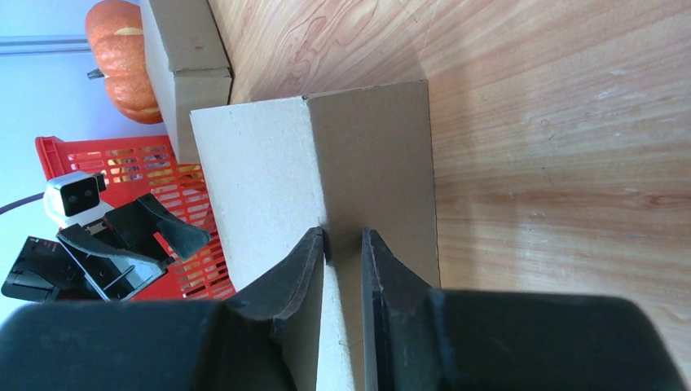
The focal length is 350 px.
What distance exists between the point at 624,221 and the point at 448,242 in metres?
0.08

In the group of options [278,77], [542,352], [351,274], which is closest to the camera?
[542,352]

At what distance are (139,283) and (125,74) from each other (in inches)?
16.45

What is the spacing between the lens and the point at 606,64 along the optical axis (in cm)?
9.8

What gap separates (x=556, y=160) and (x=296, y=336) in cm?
10.2

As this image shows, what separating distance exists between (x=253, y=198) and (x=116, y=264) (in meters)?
0.25

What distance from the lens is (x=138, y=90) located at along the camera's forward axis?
61.7 cm

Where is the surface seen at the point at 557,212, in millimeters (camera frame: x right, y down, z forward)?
(75, 6, 121)

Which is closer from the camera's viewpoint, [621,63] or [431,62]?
[621,63]

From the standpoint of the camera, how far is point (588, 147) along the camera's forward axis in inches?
4.21

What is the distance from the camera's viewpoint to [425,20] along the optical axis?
147 mm

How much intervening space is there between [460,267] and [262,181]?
11.1 cm

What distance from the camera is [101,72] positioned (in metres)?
0.67

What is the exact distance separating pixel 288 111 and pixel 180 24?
12.94 inches

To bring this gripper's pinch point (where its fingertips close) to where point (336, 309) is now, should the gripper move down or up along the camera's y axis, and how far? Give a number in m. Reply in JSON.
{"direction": "down", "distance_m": 0.033}

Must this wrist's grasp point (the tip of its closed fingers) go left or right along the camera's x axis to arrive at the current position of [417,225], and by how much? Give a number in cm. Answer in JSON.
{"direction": "right", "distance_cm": 4.2}

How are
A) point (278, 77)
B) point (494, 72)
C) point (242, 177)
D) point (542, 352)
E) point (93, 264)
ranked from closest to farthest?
1. point (542, 352)
2. point (494, 72)
3. point (242, 177)
4. point (278, 77)
5. point (93, 264)

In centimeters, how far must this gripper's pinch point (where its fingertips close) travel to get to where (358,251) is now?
1.5

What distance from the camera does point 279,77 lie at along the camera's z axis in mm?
290

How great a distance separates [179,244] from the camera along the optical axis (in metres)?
0.44

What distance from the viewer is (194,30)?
15.33 inches

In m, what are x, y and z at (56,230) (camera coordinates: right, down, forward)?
(-0.655, 0.084, 0.793)

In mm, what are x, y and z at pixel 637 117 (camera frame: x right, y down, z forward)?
(81, -21, 95)

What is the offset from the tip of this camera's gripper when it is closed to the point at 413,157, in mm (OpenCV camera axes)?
(38, -34, 9)

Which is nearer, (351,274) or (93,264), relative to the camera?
(351,274)

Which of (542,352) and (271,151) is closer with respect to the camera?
(542,352)

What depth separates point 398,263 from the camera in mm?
100
